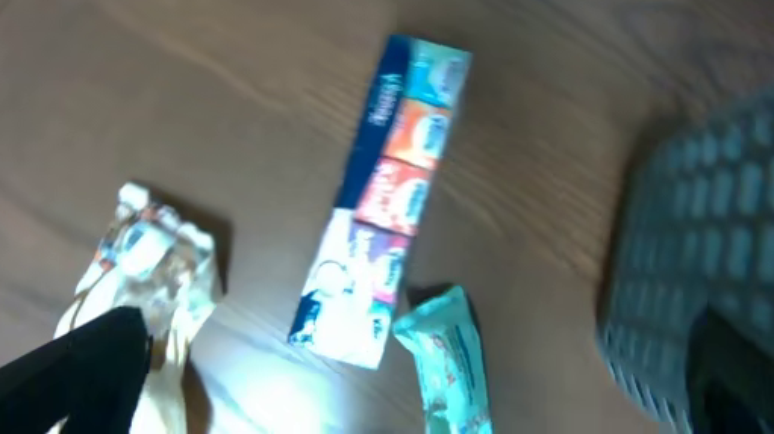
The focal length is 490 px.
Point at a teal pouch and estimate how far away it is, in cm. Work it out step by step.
Pixel: (436, 334)
Edge pixels: (418, 378), (481, 357)
Size in the image = √((481 − 418)² + (378 − 357)²) = 66 px
Real size ≈ 5.6 cm
Distance = focal length × real size / size in the image = 490 × 5.6 / 66 = 41.6 cm
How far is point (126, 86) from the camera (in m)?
0.463
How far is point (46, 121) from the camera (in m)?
0.456
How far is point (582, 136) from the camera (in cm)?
46.5
